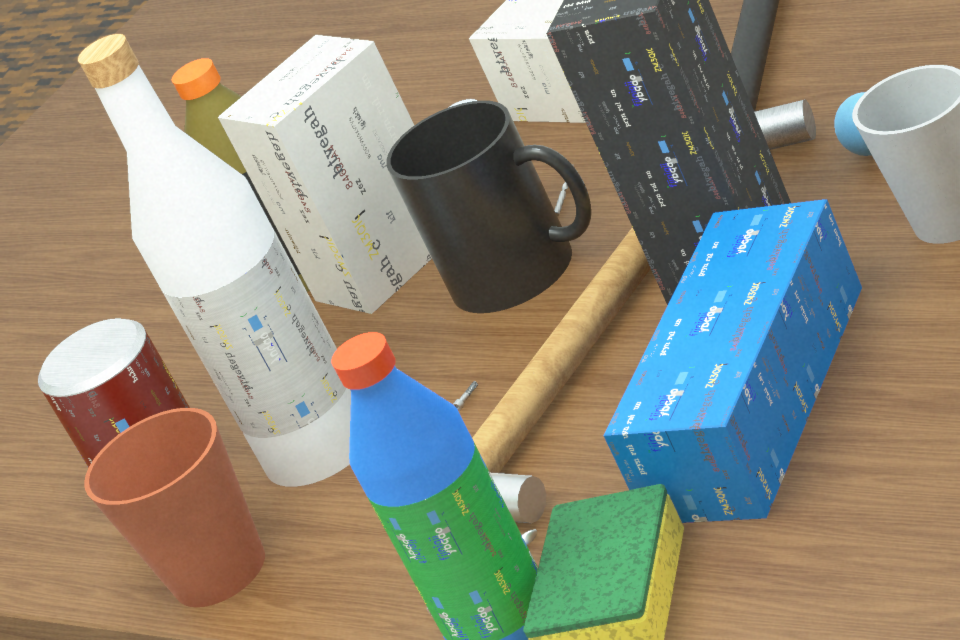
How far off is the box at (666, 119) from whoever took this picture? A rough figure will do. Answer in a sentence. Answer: The box at (666, 119) has a depth from the camera of 1.5 metres.
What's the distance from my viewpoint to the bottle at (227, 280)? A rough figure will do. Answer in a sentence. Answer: From the lens, the bottle at (227, 280) is about 1.5 metres away.
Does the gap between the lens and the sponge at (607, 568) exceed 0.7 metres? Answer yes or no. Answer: yes
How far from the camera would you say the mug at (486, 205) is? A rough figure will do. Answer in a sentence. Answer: The photo places the mug at (486, 205) at a depth of 1.7 metres.
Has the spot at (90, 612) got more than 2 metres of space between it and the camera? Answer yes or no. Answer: no
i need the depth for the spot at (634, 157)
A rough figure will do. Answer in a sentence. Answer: The distance between the lens and the spot at (634, 157) is 1.6 metres.
